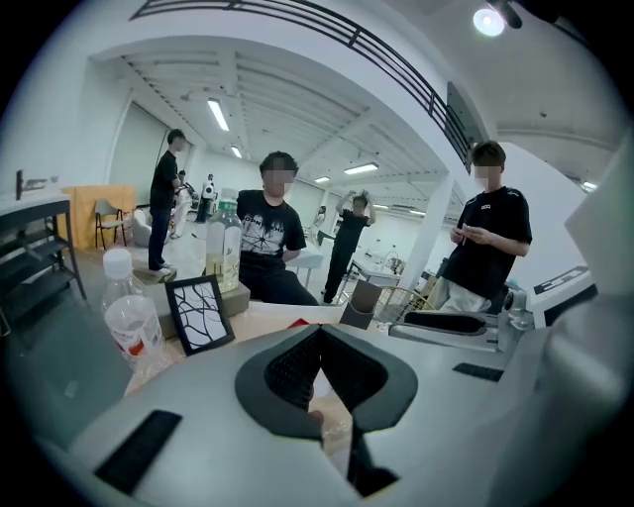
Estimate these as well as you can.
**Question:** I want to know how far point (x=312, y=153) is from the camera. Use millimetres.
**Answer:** 3611 millimetres

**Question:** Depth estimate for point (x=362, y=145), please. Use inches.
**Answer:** 101.4 inches

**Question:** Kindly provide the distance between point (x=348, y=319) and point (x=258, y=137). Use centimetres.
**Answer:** 468.5 centimetres

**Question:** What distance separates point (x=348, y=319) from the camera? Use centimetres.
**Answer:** 40.0 centimetres

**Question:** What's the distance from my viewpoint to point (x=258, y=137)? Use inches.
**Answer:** 128.7 inches

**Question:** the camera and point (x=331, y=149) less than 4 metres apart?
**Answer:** Yes

